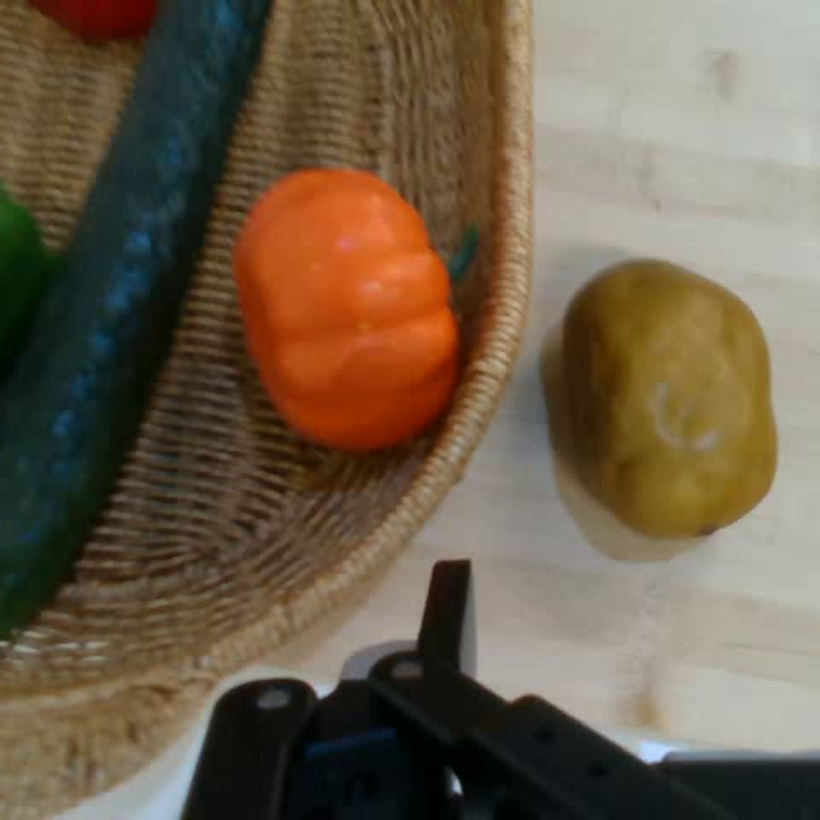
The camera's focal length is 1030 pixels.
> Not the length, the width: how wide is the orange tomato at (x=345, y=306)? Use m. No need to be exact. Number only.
0.06
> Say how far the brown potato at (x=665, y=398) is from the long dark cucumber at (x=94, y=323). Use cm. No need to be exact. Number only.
17
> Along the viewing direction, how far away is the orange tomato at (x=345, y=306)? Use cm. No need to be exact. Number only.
28
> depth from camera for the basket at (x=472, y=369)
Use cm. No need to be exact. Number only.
28
